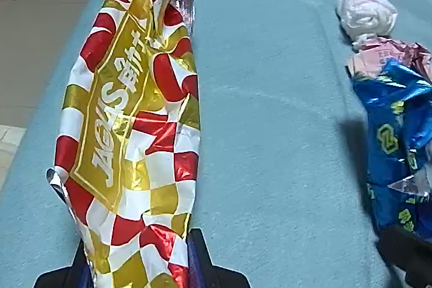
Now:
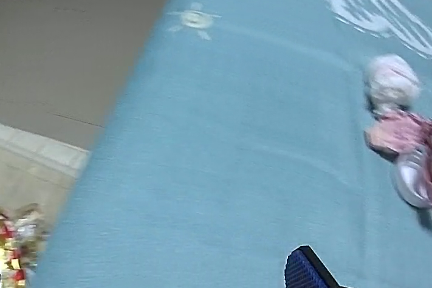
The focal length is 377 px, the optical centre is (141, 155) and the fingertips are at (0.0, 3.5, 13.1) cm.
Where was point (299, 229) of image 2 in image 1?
[279, 177]
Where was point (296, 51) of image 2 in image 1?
out of view
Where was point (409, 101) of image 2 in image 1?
[387, 29]
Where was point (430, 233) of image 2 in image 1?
out of view
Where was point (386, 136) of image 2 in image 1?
[368, 66]
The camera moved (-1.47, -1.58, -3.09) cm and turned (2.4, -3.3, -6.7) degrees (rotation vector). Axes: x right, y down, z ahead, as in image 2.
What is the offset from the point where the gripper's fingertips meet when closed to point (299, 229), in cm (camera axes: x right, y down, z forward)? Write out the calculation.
Same point in image 1: (279, 177)
Lens distortion: too large to triangulate
Estimated depth: about 19.1 cm
Right of the camera: about 8.7 cm
Down from the camera: about 4.1 cm
Offset = (right, down, depth) - fingertips = (8.7, 4.1, 19.1) - (0.0, 3.5, 13.1) = (8.7, 0.6, 6.0) cm
Is that point where the fingertips would close? no
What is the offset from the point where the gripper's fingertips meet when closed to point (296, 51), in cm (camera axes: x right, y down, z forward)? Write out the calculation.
Same point in image 1: out of view, so can't triangulate
Estimated depth: about 27.8 cm
Right of the camera: about 12.5 cm
Down from the camera: about -8.4 cm
Offset = (right, down, depth) - fingertips = (12.5, -8.4, 27.8) - (0.0, 3.5, 13.1) = (12.5, -11.9, 14.7) cm
Is that point where the fingertips would close? no
